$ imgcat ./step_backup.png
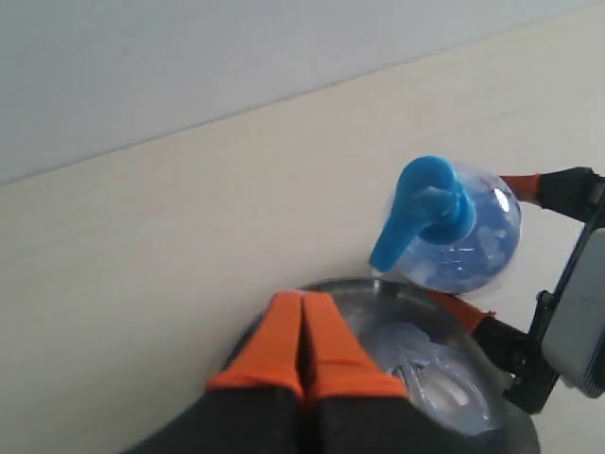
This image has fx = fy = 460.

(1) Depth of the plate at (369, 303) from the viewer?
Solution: I'd say 0.427 m.
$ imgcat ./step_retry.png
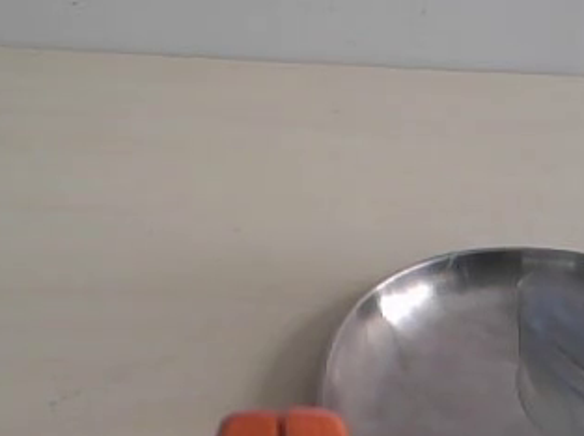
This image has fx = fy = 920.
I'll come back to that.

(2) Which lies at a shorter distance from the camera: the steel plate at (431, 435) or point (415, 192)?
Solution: The steel plate at (431, 435) sits closer.
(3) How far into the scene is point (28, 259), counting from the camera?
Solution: I'd say 0.441 m.
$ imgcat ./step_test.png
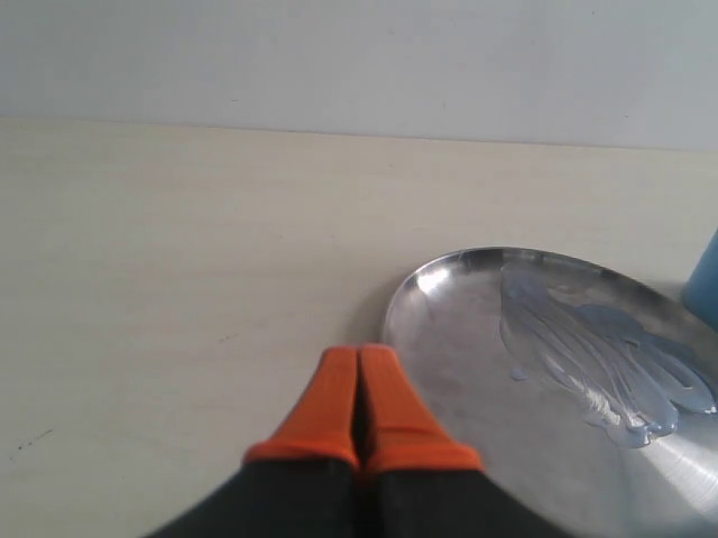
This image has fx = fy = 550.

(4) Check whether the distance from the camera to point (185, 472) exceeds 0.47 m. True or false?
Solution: False
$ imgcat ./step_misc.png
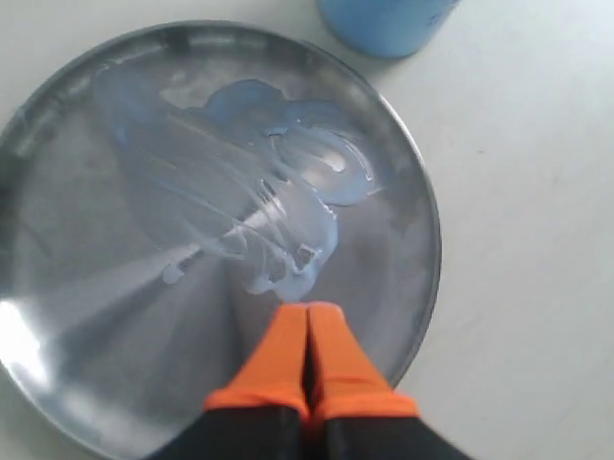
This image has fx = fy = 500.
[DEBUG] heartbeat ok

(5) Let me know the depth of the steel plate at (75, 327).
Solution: 0.285 m, roughly.
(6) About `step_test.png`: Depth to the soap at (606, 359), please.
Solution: I'd say 0.392 m.
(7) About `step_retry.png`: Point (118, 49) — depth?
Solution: Roughly 0.662 m from the viewpoint.
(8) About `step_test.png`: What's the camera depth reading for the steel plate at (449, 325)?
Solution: Somewhere near 0.401 m.
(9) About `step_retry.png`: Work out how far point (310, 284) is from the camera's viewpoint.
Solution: Roughly 0.450 m.
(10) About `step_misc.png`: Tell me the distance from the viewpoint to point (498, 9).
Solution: It's roughly 0.330 m from the lens.
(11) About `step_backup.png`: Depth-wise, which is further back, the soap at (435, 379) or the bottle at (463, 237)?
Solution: The soap, I'd say.
